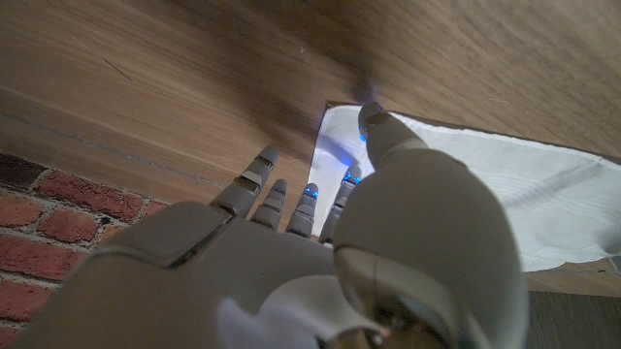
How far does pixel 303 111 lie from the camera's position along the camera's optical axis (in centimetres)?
16.8

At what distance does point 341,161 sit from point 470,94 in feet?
0.372

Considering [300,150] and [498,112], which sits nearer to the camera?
[498,112]

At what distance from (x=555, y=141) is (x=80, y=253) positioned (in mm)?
764

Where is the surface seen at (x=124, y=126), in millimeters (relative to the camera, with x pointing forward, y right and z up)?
(250, -220, 60)

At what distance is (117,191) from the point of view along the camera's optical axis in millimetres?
528

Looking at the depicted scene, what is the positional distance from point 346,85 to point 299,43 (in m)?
0.037

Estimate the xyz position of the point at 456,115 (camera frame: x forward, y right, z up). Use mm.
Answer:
(142, 93, 40)

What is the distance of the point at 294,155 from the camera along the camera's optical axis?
0.228m

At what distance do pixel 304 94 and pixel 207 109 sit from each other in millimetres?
96

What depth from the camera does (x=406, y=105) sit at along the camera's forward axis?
143 mm

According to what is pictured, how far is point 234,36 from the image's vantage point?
12.6 cm

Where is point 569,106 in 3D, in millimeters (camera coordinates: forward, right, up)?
(120, 142, 39)

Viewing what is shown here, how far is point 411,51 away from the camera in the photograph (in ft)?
0.370

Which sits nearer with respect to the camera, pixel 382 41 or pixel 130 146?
pixel 382 41

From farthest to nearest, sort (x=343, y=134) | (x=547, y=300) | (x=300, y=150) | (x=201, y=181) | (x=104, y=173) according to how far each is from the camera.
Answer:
(x=547, y=300) > (x=104, y=173) > (x=201, y=181) > (x=300, y=150) > (x=343, y=134)

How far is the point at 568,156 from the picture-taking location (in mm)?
150

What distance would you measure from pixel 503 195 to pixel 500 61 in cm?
15.1

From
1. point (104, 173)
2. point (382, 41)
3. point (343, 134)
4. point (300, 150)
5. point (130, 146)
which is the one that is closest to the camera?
point (382, 41)

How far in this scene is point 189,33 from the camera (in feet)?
0.428

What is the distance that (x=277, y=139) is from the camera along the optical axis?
0.681 feet

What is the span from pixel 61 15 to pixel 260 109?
0.433ft

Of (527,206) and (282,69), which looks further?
(527,206)
